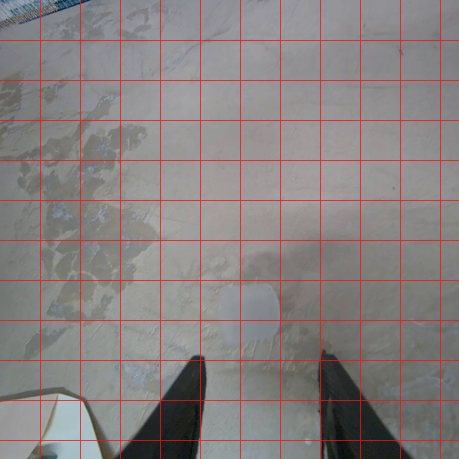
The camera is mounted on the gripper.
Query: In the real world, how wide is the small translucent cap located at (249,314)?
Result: approx. 4 cm
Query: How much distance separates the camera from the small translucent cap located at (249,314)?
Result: approx. 15 cm
